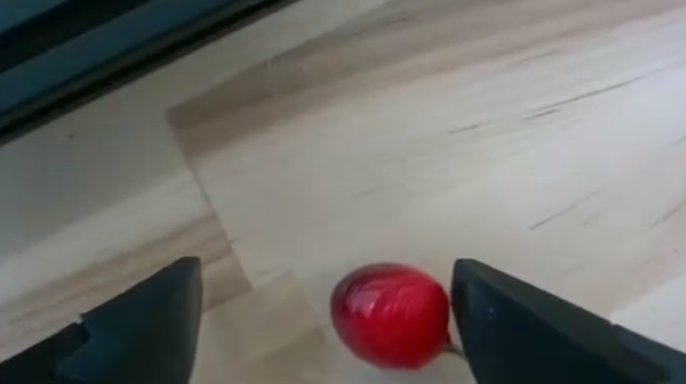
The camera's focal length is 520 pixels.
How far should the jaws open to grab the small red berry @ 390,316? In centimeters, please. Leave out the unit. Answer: 2.3
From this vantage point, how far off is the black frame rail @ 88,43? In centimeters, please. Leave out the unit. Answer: 9.6
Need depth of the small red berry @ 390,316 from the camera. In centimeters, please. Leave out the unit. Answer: 9.9
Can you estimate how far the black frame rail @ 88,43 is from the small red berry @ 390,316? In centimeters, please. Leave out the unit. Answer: 7.7
